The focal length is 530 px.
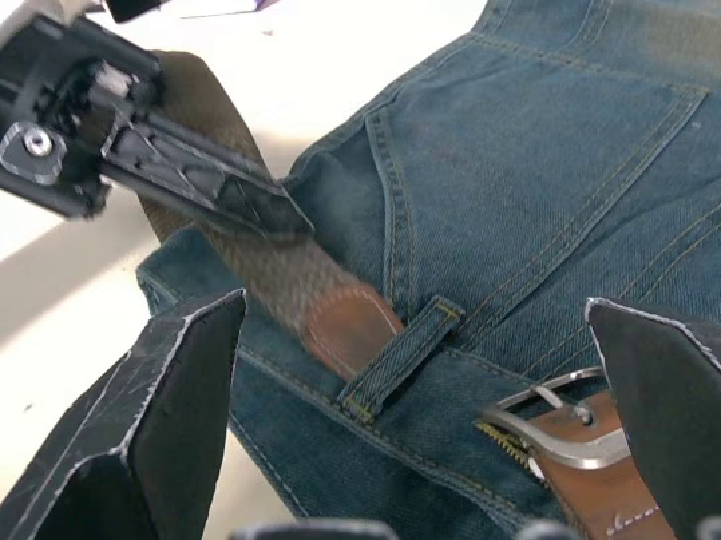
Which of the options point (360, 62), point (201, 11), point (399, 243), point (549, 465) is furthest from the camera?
point (201, 11)

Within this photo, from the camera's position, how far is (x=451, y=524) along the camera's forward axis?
5.64 inches

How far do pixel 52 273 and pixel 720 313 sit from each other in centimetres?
28.7

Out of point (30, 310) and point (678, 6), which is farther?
point (678, 6)

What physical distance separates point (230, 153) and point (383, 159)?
0.094m

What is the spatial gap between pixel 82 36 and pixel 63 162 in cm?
4.1

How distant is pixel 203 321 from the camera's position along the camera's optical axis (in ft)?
0.275

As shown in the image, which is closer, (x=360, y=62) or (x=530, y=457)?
(x=530, y=457)

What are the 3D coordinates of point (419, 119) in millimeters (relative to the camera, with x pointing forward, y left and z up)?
(281, -32, 81)

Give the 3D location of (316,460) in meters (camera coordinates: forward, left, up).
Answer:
(0.165, 0.014, -0.059)

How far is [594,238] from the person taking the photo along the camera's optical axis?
197mm

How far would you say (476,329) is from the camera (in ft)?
0.590

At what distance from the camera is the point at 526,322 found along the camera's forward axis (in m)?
0.179

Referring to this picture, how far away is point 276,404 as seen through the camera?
18.1cm

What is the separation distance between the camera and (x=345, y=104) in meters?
0.317

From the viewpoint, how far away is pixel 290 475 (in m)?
0.165

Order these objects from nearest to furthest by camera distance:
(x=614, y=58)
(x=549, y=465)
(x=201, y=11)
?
1. (x=549, y=465)
2. (x=614, y=58)
3. (x=201, y=11)

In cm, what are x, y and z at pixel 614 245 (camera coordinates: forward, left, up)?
(19.3, -9.5, 0.9)

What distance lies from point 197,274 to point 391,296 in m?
0.075

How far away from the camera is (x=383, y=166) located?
256mm

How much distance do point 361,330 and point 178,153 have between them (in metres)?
0.087

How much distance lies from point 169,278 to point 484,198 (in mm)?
134

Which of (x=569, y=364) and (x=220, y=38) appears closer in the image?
(x=569, y=364)
